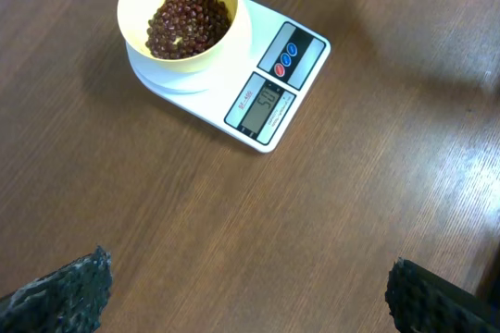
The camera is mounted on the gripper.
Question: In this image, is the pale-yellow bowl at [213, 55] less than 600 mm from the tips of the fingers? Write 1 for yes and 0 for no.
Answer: 1

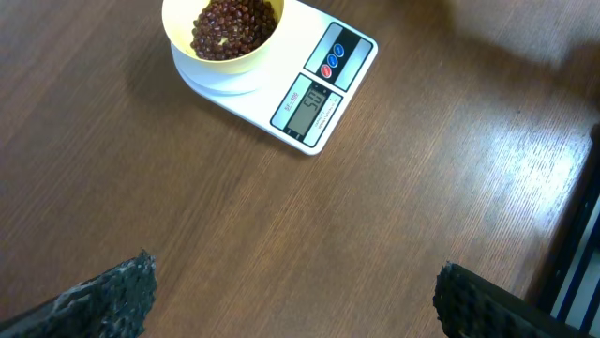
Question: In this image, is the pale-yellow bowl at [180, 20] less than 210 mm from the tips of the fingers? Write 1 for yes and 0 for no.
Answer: 0

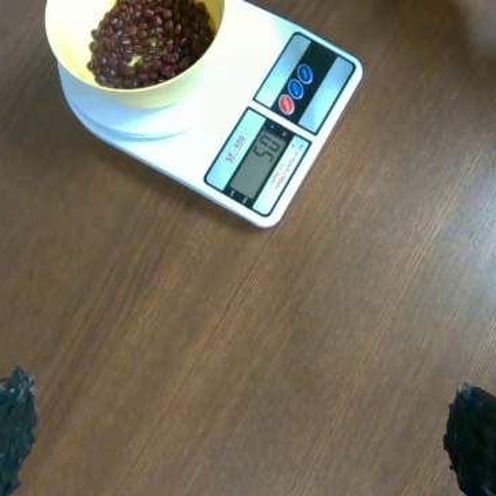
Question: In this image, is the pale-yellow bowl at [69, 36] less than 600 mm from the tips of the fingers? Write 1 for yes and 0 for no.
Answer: 1

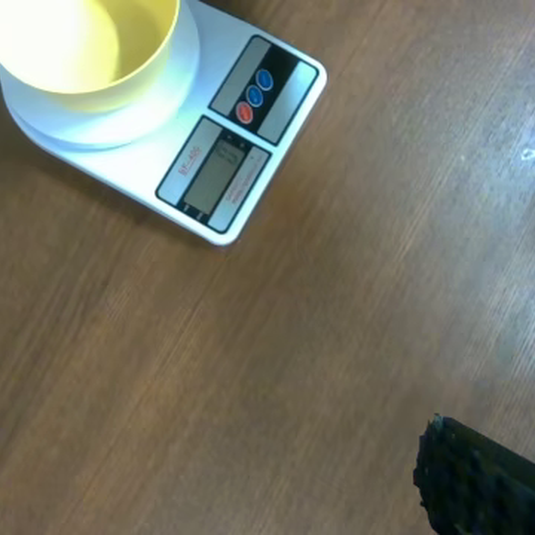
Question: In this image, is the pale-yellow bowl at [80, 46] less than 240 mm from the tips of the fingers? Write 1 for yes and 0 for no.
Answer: 0

